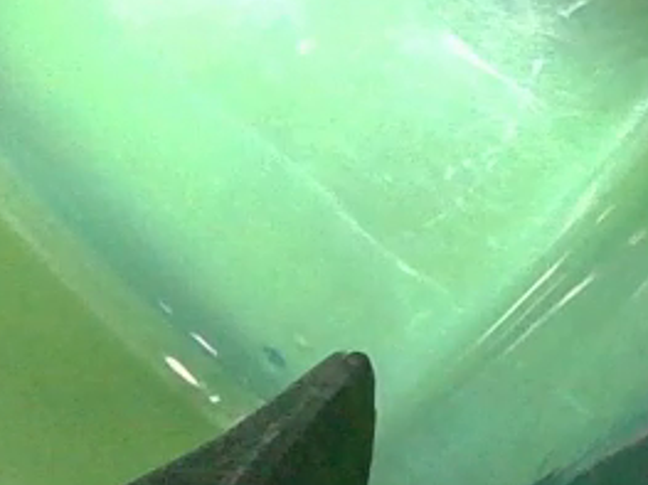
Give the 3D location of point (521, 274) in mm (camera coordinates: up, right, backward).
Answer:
(-7, 41, -218)

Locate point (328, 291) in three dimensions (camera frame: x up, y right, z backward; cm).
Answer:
(-1.2, 0.2, -27.0)

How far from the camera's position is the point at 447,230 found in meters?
0.230

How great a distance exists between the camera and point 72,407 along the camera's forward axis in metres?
0.308

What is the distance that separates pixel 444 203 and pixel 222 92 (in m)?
0.065

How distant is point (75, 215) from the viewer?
331 mm

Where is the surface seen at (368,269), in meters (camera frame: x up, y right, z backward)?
(-0.006, 0.011, -0.256)

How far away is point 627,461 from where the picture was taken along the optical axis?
0.330 ft

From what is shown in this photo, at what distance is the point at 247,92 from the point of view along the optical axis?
0.836 feet

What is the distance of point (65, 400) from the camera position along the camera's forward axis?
309 millimetres

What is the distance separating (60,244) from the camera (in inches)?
13.17

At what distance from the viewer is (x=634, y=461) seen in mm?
100

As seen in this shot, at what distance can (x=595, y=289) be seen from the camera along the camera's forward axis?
7.79 inches
